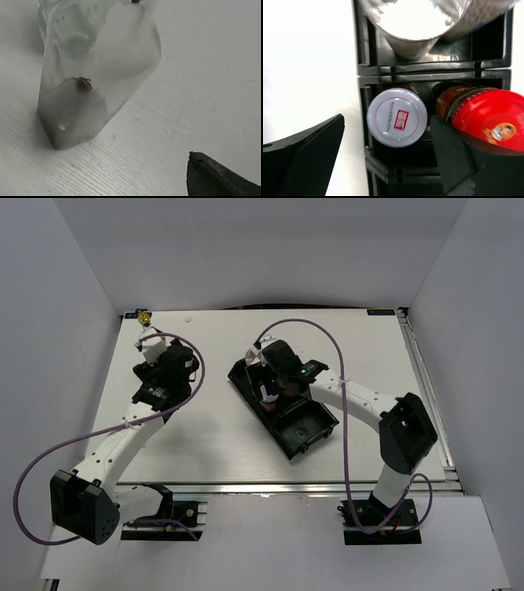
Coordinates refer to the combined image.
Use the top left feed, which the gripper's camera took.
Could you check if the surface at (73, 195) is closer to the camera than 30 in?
Yes.

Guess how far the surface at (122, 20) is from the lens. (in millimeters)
Approximately 165 mm.

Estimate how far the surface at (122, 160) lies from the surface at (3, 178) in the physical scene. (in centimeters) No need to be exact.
Approximately 12 cm.

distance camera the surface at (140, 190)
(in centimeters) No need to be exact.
Approximately 36 cm.

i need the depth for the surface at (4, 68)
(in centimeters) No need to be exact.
Approximately 36 cm.

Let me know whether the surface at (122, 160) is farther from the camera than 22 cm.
Yes.

